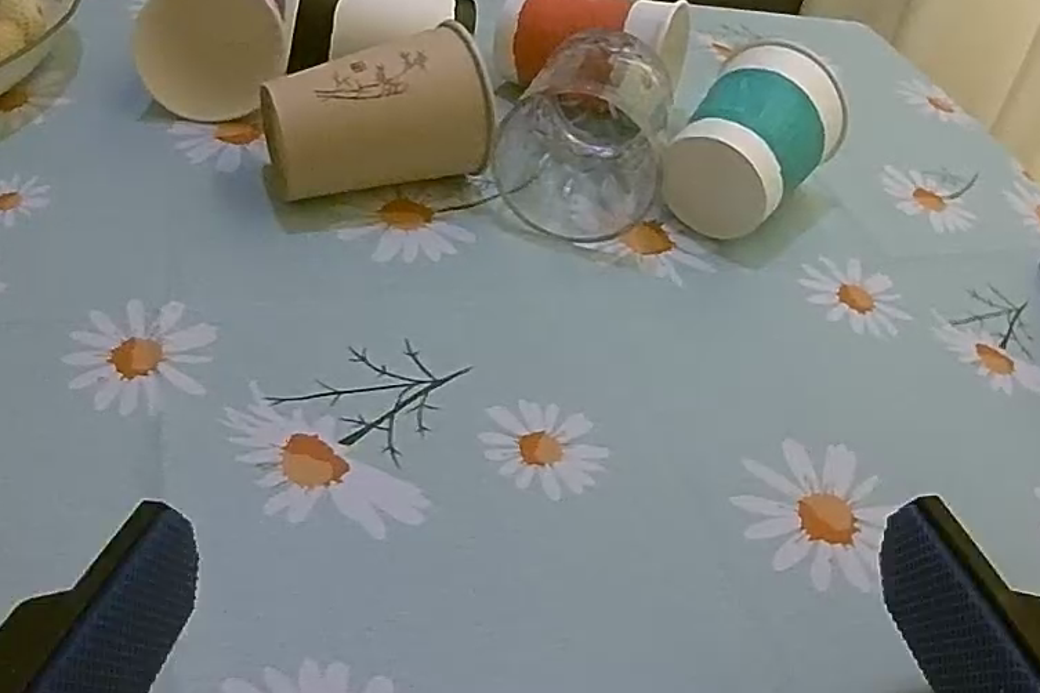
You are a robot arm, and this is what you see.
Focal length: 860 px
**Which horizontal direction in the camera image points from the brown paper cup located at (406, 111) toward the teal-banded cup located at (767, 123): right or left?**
right

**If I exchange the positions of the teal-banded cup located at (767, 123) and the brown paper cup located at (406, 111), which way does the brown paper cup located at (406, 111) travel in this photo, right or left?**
right

